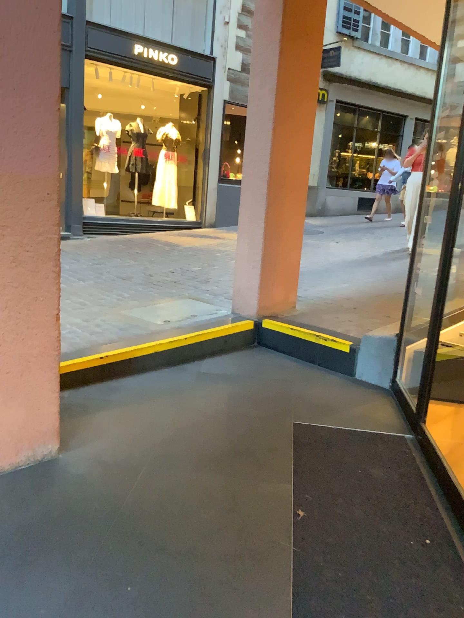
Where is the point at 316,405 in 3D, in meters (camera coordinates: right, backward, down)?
(0.47, -2.85, 0.57)

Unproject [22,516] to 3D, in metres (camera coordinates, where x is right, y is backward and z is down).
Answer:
(-0.70, -1.73, 0.72)

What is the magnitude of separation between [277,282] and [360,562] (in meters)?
2.58

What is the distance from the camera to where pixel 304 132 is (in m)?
3.77

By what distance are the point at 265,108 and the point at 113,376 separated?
2.12 metres

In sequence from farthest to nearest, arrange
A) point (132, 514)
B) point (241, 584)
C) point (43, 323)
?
point (43, 323)
point (132, 514)
point (241, 584)

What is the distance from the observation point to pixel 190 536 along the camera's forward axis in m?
1.69

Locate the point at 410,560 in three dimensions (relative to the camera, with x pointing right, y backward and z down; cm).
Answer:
(58, -166, 83)

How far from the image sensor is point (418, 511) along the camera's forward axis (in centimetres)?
192

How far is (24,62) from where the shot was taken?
1741 millimetres

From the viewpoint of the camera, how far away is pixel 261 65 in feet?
11.8

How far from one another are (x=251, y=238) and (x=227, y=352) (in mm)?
916

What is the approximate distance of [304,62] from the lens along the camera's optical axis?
12.1 ft

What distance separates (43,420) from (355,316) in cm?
257

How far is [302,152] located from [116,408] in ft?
7.55

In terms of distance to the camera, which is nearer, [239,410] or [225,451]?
[225,451]

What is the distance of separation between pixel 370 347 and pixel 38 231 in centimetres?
215

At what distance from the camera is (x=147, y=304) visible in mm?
4258

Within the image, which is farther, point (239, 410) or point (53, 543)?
point (239, 410)

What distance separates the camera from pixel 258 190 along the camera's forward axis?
3846mm

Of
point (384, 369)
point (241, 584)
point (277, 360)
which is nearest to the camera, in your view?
point (241, 584)

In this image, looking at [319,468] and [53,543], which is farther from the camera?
[319,468]

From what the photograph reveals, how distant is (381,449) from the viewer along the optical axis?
2389mm
